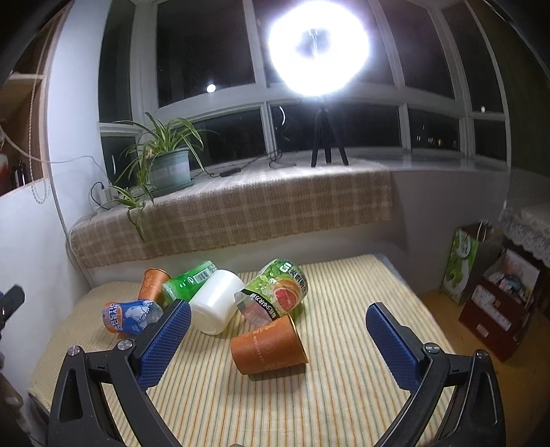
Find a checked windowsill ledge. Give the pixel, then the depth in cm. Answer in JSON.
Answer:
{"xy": [241, 213], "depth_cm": 44.7}

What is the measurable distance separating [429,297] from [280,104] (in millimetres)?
1169

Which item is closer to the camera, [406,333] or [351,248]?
[406,333]

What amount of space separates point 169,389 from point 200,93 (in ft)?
4.276

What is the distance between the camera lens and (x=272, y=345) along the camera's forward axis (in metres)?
0.223

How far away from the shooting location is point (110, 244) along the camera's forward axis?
0.452 m

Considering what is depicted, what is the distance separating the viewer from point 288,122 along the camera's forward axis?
1.069 m

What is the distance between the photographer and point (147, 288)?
0.362 meters

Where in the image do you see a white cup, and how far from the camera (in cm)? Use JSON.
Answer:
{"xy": [217, 301], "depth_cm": 30.5}

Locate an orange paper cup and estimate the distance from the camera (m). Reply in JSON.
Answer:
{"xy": [267, 347], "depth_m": 0.223}

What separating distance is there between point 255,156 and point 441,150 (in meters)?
1.404

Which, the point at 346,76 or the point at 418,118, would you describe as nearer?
the point at 346,76

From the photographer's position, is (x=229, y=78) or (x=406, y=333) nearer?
(x=406, y=333)

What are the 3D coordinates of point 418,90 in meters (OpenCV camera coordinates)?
(0.994, -1.030, 0.936)

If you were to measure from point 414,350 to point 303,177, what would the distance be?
40.5 cm

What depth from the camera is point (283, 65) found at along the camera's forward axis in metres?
0.440

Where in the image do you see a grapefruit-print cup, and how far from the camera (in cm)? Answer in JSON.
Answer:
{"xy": [277, 291], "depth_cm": 29.9}

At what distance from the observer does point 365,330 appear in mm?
279

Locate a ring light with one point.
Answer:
(318,52)

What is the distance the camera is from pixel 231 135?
1085 mm

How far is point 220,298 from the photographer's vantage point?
1.022 feet

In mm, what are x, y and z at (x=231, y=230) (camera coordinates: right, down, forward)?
(-97, -18, 460)

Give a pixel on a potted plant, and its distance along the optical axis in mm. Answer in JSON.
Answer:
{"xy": [165, 165], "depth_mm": 504}
